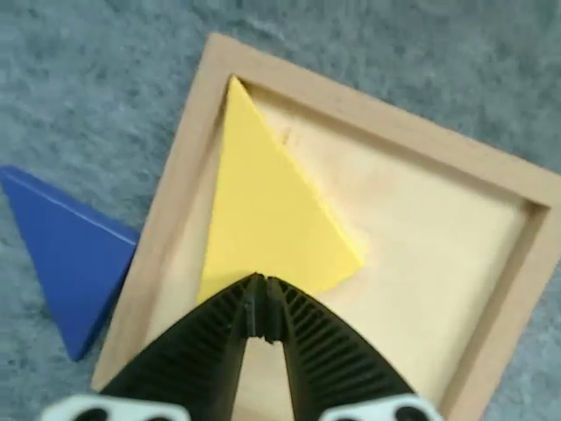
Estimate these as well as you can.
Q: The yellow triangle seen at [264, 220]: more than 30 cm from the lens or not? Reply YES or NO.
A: NO
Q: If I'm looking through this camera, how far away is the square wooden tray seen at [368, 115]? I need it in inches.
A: Somewhere near 4.5 in.
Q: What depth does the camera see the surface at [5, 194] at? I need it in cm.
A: It's about 12.0 cm away.
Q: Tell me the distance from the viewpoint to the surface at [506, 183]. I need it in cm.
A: Somewhere near 11.5 cm.
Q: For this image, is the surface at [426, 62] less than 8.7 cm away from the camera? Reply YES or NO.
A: NO
